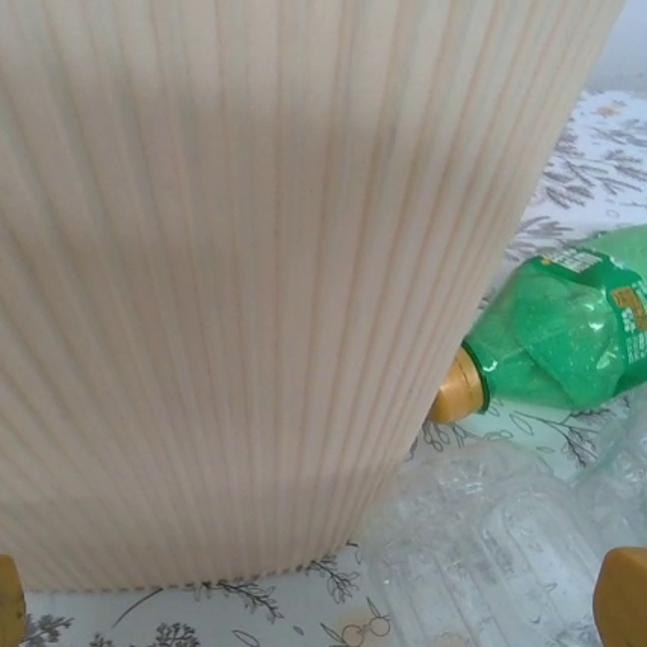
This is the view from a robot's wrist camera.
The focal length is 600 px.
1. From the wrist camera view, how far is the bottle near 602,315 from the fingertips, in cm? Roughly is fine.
16cm
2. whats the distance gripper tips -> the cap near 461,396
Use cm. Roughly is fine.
14cm
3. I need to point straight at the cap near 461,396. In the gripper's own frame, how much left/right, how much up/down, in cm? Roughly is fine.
right 6cm, down 3cm
